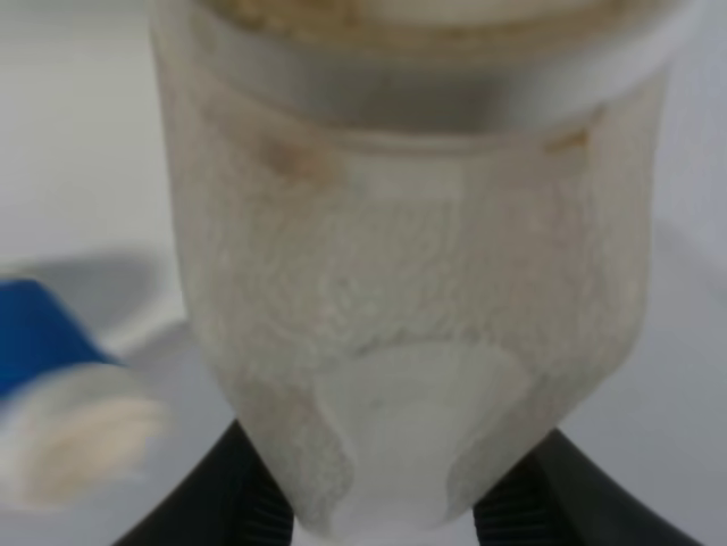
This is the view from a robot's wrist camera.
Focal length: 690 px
the spot at pixel column 64, row 191 z-depth - 12.1 inches
depth at the spot at pixel column 84, row 242 - 13.5 inches
distance camera to the spot at pixel column 135, row 267 - 15.3 inches
the spot at pixel column 19, row 34 z distance from camera - 9.3 inches
the spot at pixel column 135, row 267 distance from the spot at pixel column 142, row 353 - 4.1 inches
